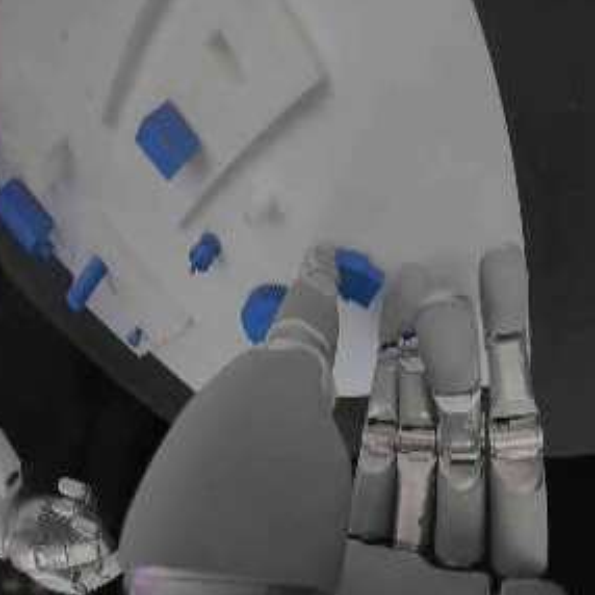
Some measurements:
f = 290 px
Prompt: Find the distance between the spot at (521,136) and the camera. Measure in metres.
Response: 0.085 m

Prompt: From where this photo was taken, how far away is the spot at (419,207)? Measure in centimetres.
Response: 11.8 cm

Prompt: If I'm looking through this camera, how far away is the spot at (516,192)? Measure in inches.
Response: 3.7 in

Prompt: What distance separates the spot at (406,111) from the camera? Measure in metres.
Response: 0.097 m

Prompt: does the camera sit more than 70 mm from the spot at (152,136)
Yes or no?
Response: yes

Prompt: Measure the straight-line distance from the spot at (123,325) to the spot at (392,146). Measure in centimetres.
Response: 28.8 cm

